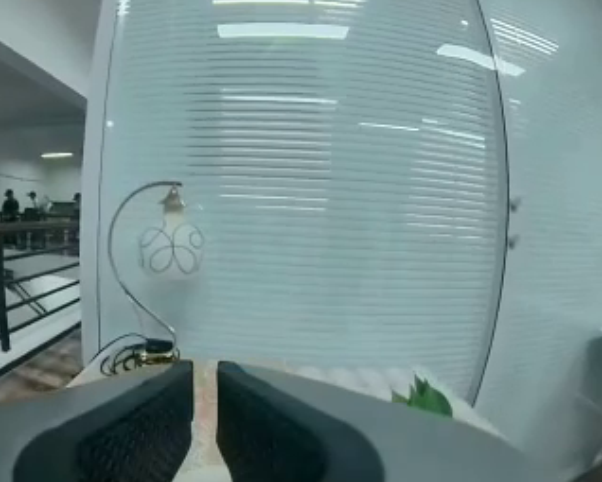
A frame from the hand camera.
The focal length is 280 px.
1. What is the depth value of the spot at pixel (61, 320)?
67.1 inches
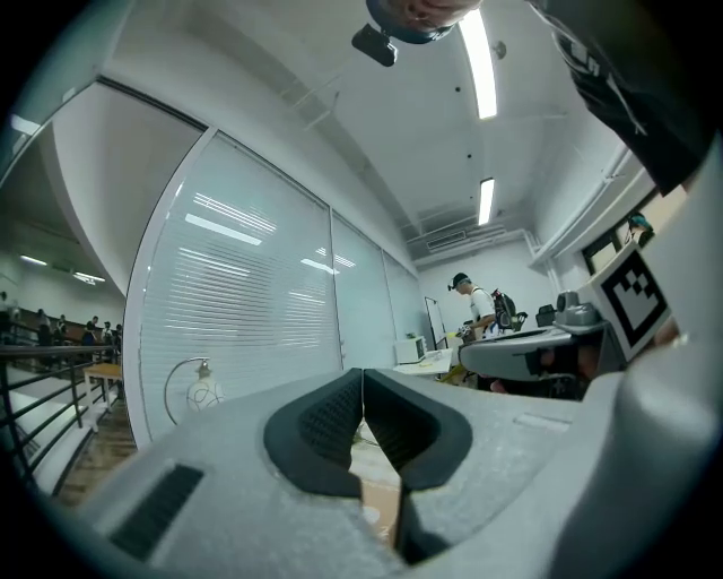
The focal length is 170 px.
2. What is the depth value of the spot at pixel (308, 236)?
44.8 inches
